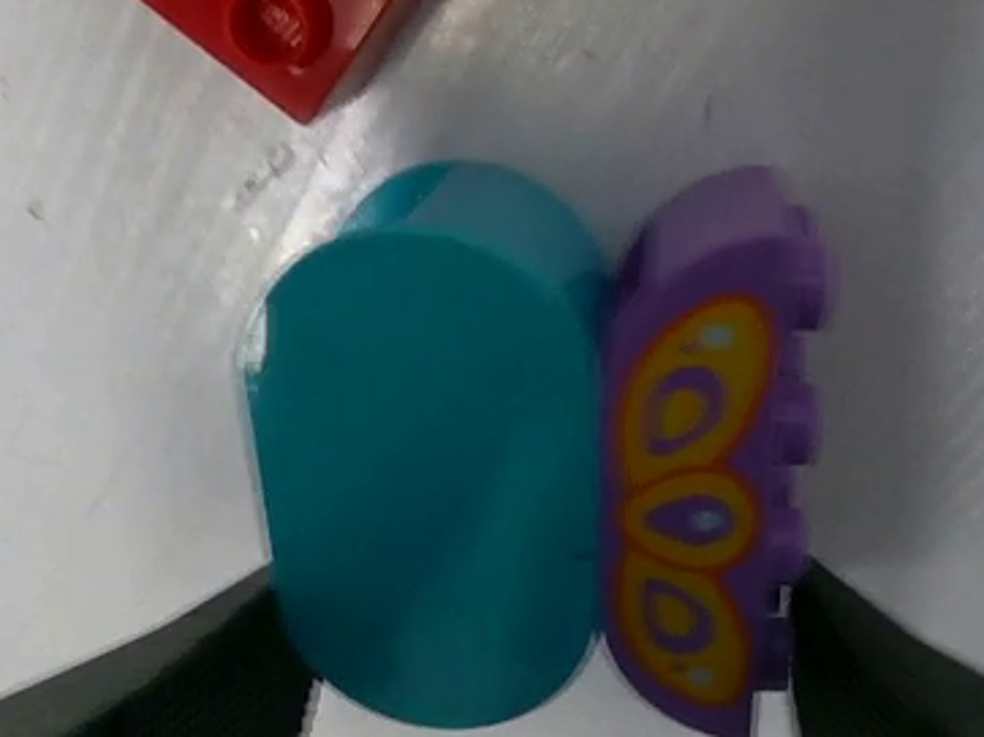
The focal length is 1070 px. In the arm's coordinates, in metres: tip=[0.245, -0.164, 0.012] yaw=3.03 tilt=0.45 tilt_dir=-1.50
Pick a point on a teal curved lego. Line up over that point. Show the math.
Teal curved lego: at (422, 371)
Going straight down, the gripper lands at: (549, 570)
Gap right in the picture ≈ -0.008 m
Gap up in the picture ≈ 0.039 m
Picture right, in the arm's axes = (cos(yaw), sin(yaw)) = (cos(3.03), sin(3.03)) = (-0.994, 0.111)
Picture up, in the arm's axes = (-sin(yaw), cos(yaw)) = (-0.111, -0.994)
Move = gap right · picture right + gap up · picture up = -0.008 · (-0.994, 0.111) + 0.039 · (-0.111, -0.994) = (0.004, -0.040) m
Target = tip + move = (0.245, -0.164) + (0.004, -0.040) = (0.249, -0.204) m
Length of the move = √(0.004² + (-0.040)²) = 0.040 m
Lined up before the move (within 0.02 m)? 0.040 ≥ 0.02, so no
